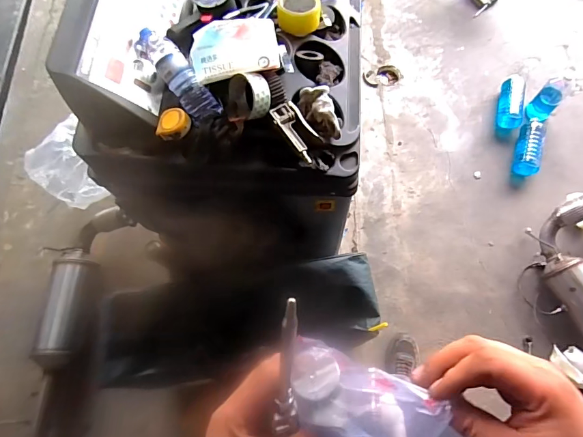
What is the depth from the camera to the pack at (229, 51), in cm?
73.7
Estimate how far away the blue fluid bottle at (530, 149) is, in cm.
155.8
